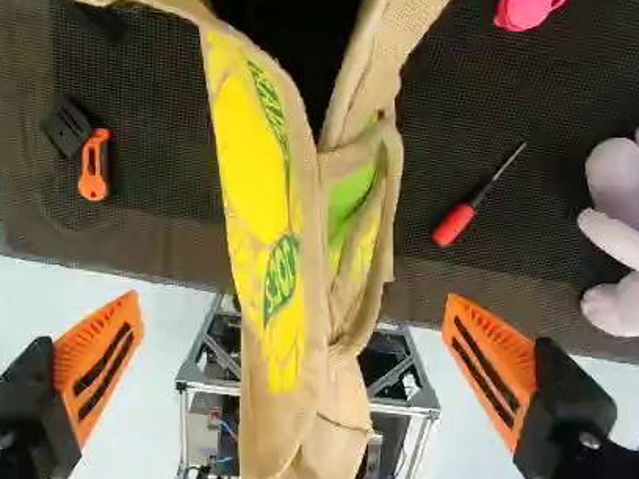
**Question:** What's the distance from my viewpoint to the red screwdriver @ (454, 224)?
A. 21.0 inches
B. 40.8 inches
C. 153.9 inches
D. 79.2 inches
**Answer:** A. 21.0 inches

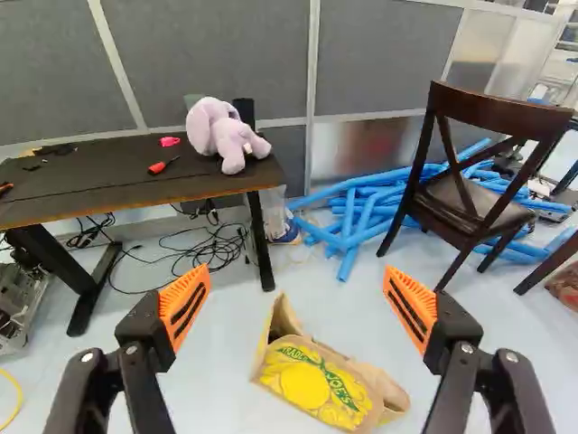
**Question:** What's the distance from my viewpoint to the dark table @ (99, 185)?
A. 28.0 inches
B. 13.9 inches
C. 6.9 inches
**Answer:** A. 28.0 inches

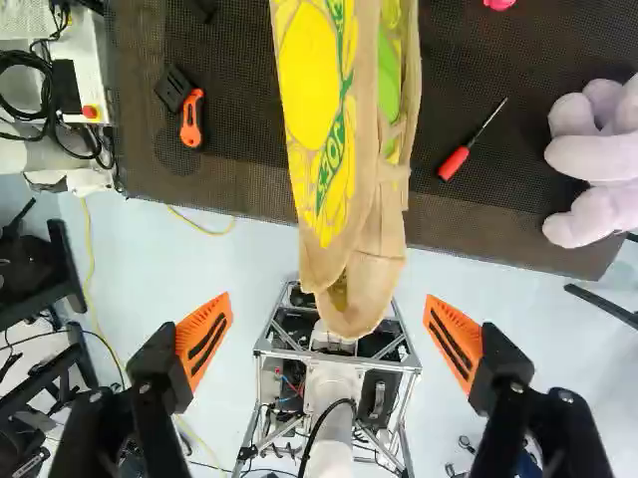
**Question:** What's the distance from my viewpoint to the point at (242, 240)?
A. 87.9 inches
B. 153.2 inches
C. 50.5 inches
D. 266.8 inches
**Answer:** C. 50.5 inches

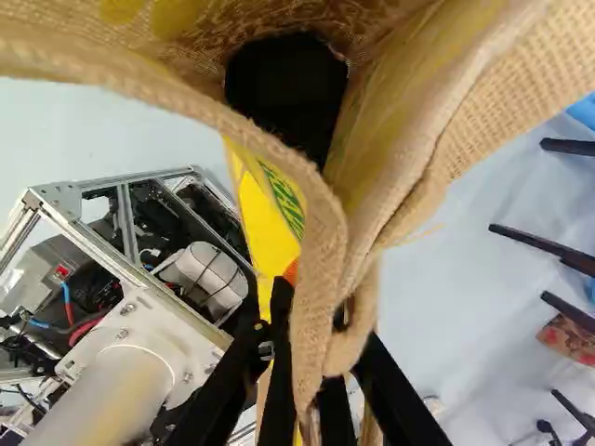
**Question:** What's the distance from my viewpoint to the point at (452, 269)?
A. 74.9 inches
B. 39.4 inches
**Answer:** B. 39.4 inches

